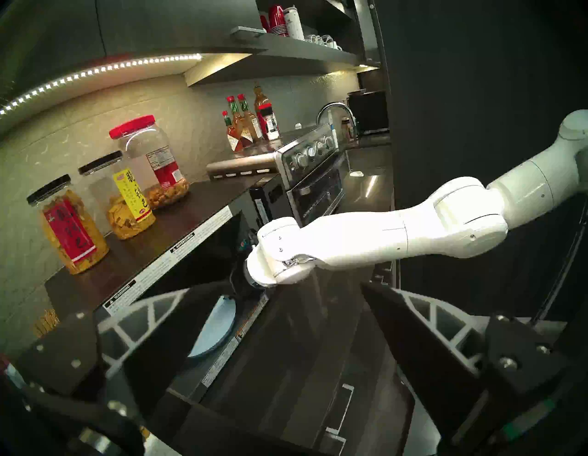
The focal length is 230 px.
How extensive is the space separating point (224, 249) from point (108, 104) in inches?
21.03

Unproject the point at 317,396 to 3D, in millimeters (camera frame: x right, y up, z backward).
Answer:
(46, -310, -374)

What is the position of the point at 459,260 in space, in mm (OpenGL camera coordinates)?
(815, -165, -1009)

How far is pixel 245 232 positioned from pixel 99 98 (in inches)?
21.86

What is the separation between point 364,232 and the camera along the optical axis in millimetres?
326

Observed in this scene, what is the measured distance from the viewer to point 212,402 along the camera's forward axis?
0.396 meters

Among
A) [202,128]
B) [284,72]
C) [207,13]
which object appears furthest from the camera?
[284,72]

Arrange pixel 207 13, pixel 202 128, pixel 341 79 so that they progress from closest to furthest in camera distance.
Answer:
pixel 207 13
pixel 202 128
pixel 341 79

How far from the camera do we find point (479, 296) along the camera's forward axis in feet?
3.493

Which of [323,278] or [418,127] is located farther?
[418,127]

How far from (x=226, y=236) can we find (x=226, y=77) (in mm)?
692

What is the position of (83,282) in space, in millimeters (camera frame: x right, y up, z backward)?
(-365, -97, -327)

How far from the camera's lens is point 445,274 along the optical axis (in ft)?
3.565

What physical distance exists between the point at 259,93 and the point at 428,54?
0.583 metres

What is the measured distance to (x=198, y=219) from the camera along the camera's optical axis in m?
0.425

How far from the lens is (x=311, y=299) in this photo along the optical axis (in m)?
0.578

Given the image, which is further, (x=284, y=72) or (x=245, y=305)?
(x=284, y=72)

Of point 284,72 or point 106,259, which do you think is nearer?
point 106,259

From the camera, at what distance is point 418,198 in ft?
2.887

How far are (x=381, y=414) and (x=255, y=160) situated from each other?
1.236 meters

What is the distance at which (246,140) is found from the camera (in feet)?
2.483

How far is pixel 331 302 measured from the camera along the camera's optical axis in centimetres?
55.6

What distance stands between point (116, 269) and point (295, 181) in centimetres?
46.4
